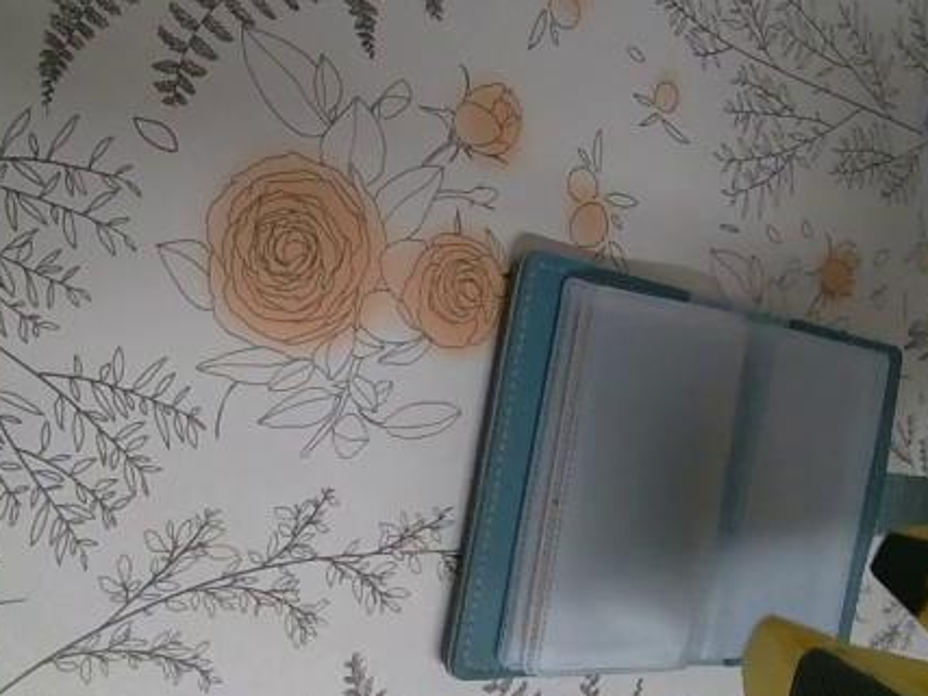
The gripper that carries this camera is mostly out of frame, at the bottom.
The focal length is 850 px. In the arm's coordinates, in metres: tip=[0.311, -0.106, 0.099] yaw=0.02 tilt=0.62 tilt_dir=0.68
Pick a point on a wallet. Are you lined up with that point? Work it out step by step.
Wallet: at (687, 446)
Going straight down, the gripper lands at: (161, 524)
Offset right in the image ≈ 0.134 m
Offset up in the image ≈ 0.005 m
Image right, in the arm's axes = (cos(yaw), sin(yaw)) = (cos(0.02), sin(0.02)) = (1.000, 0.020)
Image up, in the arm's axes = (-sin(yaw), cos(yaw)) = (-0.020, 1.000)
Move = offset right * image right + offset up * image up = 0.134 * (1.000, 0.020) + 0.005 * (-0.020, 1.000) = (0.134, 0.008) m
Goal = tip + move = (0.311, -0.106) + (0.134, 0.008) = (0.445, -0.098) m
Length of the move = sqrt(0.134^2 + 0.008^2) = 0.134 m
Lined up (within 0.02 m)? 0.134 >= 0.02, so no
